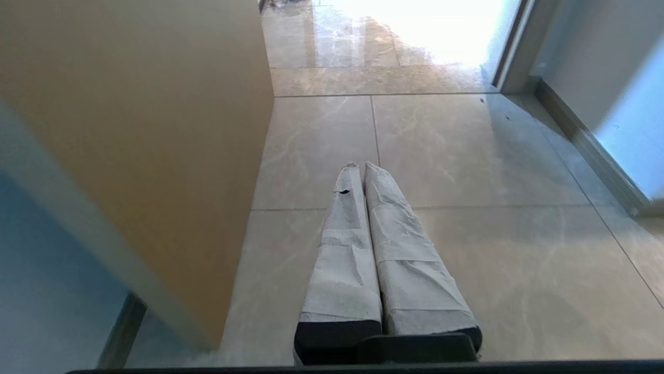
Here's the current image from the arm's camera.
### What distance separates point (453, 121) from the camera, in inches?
50.5 in

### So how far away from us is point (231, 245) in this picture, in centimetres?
82.0 cm

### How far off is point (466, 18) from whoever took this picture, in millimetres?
1956 mm

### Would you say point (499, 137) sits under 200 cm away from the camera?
Yep

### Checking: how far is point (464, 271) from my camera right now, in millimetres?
851 mm

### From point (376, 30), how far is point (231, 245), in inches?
60.8 in

